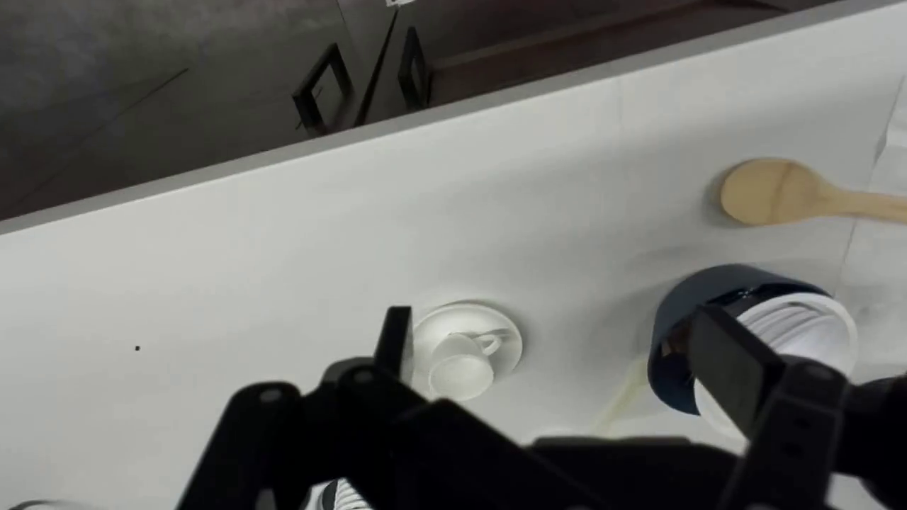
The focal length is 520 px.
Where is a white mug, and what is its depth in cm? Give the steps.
Position in the image: (461, 372)
Edges: (430, 357), (493, 371)
Size in the image = sqrt((493 - 430)**2 + (371 - 357)**2) = 65 px
Actual size ~ 6.7 cm
Depth = focal length * actual size / size in the image = 520 * 6.7 / 65 = 53.6 cm
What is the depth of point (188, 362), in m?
0.553
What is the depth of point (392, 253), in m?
0.478
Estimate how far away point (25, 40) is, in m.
1.163
